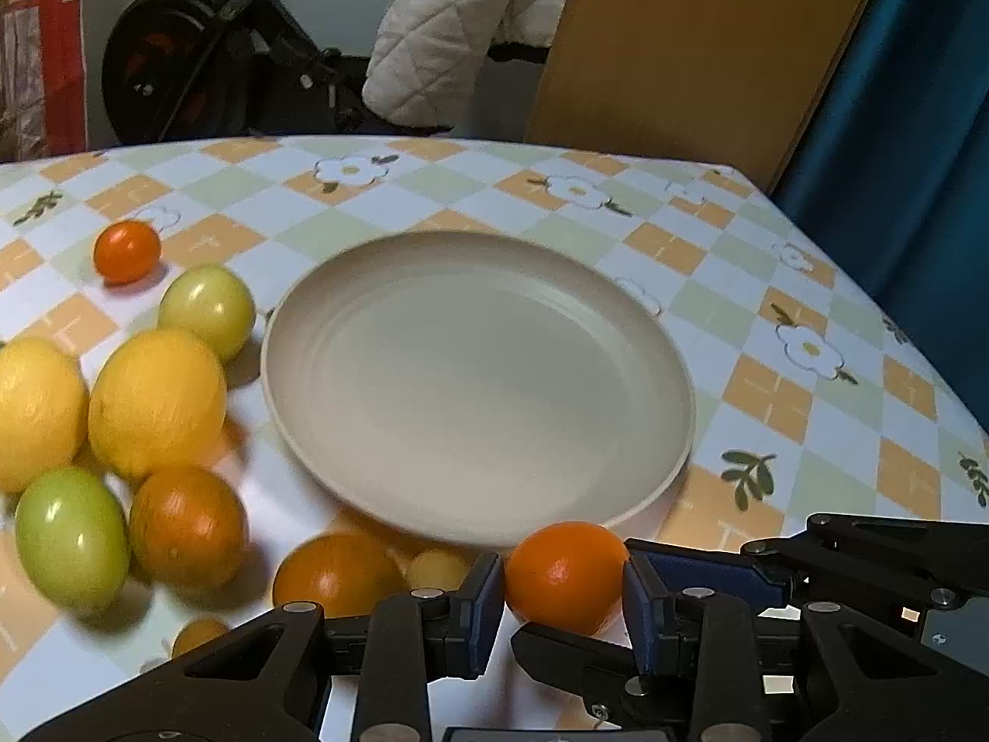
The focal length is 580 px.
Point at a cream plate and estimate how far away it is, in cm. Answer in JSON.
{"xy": [472, 388], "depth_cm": 26.4}
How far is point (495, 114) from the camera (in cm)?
106.2
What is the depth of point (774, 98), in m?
0.56
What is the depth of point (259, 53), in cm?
85.4
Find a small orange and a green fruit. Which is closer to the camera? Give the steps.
Small orange: pixel (563, 577), depth ≈ 14.6 cm
Green fruit: pixel (209, 304), depth ≈ 20.8 cm
Comparison: 14.6 < 20.8
Closer: small orange
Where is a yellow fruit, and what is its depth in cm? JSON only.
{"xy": [157, 395], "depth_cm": 16.3}
